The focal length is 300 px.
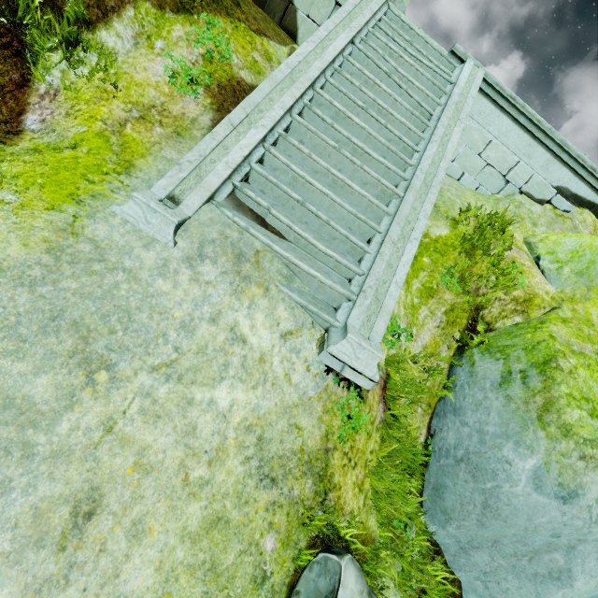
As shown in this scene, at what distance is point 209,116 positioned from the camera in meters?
3.81

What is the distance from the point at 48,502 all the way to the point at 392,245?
412cm

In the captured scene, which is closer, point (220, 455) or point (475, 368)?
point (220, 455)

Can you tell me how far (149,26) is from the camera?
3.64 m

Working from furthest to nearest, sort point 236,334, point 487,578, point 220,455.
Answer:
point 487,578 → point 236,334 → point 220,455

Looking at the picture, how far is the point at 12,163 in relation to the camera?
263 centimetres

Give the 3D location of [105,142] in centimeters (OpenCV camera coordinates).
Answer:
(-203, -164, 313)

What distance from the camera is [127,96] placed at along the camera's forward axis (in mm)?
3398

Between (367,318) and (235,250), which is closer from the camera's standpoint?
(235,250)

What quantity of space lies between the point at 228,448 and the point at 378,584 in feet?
9.33

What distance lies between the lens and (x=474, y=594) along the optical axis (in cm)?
420

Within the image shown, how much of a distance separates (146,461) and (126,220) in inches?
83.5

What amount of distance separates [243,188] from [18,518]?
342 centimetres

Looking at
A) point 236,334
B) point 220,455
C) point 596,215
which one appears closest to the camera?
point 220,455

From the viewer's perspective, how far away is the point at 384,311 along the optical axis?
3682mm

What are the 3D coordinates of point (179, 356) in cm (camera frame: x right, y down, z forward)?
(-104, 50, 260)

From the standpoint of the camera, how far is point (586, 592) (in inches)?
139

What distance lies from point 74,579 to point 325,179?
15.2 ft

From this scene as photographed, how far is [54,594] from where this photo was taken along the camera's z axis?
1793mm

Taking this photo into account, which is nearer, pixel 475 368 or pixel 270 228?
pixel 270 228

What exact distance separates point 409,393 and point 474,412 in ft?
3.07

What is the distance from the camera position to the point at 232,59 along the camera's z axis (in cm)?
400

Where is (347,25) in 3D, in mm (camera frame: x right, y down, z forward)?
(850, -4827, 5281)
